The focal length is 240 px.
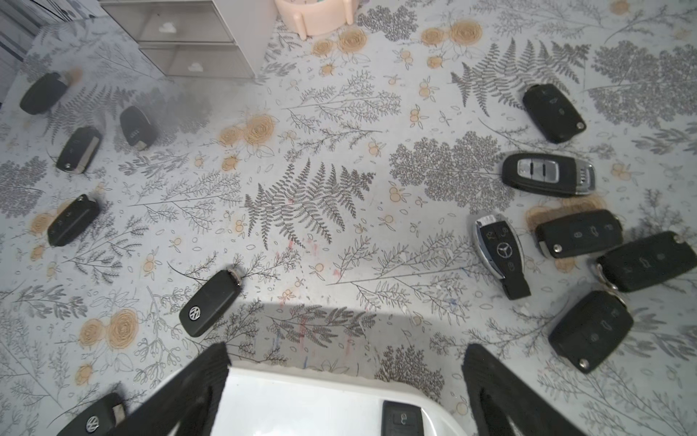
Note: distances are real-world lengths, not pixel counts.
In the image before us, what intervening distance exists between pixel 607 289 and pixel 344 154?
0.28 m

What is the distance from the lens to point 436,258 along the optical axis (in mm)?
245

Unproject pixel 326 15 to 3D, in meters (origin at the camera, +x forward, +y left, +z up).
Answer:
(0.328, 0.024, 0.253)

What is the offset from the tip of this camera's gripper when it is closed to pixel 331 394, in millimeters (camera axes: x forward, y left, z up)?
(126, 13, -98)

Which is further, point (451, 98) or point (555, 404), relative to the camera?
point (451, 98)

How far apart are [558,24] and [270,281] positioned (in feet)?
1.46

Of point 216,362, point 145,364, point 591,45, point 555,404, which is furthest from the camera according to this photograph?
point 591,45

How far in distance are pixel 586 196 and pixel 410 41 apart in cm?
26.2

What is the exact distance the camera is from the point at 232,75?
13.54 inches

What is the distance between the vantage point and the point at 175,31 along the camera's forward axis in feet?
0.95

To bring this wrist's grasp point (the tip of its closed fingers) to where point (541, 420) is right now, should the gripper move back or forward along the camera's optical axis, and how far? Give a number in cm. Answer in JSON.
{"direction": "back", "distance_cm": 3.4}

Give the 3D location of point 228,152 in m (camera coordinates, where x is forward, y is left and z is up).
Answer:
(0.317, 0.151, 0.079)

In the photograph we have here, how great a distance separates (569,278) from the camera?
225 mm

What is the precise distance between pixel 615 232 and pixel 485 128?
0.15 meters

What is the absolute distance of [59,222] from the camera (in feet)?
1.00

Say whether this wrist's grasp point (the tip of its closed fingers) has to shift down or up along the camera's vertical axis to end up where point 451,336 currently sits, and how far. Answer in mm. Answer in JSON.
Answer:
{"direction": "down", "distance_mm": 51}

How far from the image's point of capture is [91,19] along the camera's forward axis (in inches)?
17.56

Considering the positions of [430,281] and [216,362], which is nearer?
[216,362]

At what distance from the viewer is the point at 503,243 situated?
8.88 inches

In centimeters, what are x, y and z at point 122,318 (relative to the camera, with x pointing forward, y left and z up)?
(27.7, 25.3, -10.6)

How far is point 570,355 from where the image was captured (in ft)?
0.64

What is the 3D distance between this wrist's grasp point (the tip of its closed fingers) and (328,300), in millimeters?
157

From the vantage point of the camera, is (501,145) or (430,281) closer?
(430,281)

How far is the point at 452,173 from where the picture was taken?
0.27 meters

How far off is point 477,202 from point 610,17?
275 millimetres

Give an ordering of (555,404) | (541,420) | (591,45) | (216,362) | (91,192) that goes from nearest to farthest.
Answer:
(541,420)
(216,362)
(555,404)
(591,45)
(91,192)

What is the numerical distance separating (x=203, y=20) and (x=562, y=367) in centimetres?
48.2
